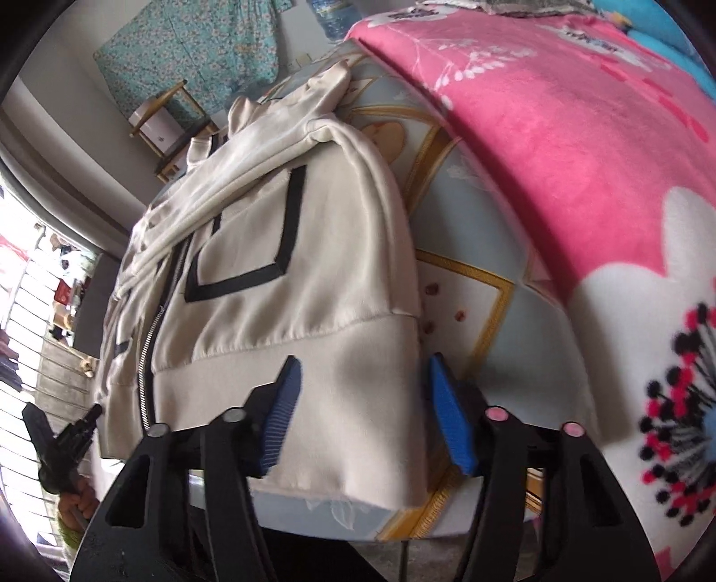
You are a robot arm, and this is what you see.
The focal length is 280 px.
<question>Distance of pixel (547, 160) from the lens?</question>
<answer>138 millimetres.</answer>
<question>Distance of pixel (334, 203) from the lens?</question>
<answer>183 millimetres.</answer>
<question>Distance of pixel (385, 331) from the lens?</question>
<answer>133 millimetres.</answer>
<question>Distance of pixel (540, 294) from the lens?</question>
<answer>129 millimetres.</answer>
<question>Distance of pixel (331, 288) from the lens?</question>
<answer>163 millimetres.</answer>
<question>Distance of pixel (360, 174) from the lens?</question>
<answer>172 millimetres.</answer>
